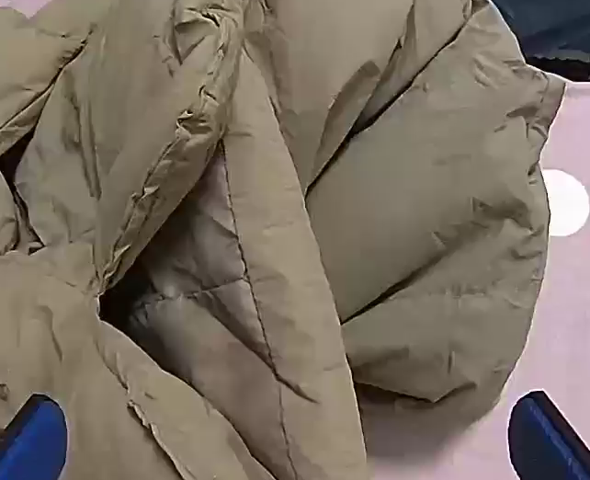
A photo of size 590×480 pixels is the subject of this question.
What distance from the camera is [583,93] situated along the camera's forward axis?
54.7 cm

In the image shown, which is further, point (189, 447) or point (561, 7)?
point (561, 7)

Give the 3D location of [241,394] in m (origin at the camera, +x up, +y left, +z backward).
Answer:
(-0.061, 0.021, -0.218)

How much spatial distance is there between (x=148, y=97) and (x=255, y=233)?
74mm

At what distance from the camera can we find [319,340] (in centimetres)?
21.3

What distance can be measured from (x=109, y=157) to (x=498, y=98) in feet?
0.627

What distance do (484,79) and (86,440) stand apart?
0.815 ft

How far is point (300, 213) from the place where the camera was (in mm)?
233

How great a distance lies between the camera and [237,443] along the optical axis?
19.1cm

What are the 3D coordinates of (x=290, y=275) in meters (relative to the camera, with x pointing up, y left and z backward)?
(-0.014, 0.002, -0.220)

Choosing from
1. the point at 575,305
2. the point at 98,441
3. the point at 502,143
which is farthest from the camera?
the point at 575,305

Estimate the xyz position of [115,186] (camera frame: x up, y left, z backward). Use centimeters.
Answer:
(2.2, 7.2, -21.8)

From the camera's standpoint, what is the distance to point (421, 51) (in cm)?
28.9

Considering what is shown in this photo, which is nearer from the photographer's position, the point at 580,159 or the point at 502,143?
the point at 502,143

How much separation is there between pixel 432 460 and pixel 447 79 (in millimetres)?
261

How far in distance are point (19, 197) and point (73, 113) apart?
0.192 ft

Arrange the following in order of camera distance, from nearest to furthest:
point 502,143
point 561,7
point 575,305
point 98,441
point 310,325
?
point 98,441, point 310,325, point 502,143, point 575,305, point 561,7

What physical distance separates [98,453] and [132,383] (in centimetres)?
2.8

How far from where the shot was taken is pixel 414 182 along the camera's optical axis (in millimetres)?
267

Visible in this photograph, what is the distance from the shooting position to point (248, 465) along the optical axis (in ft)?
0.620

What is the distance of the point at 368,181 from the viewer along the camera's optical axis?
0.897 feet

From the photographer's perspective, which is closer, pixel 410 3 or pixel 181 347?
pixel 181 347

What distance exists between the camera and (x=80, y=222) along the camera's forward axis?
0.870 ft
